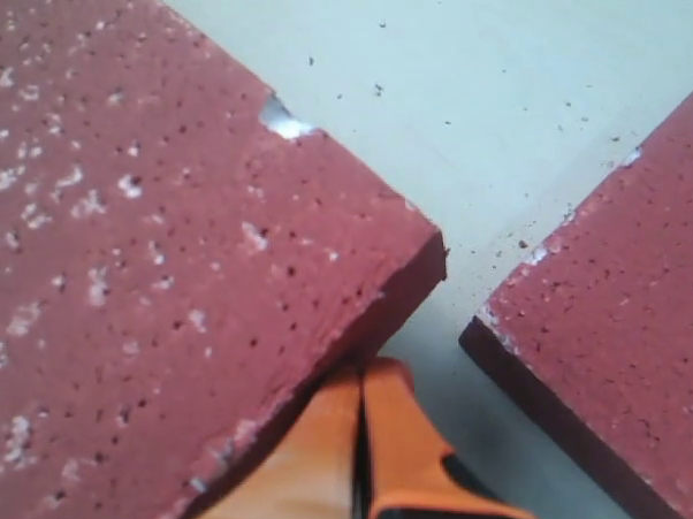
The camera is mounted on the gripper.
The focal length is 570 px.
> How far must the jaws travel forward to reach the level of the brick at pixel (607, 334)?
46 millimeters
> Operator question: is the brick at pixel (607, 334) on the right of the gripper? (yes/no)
yes
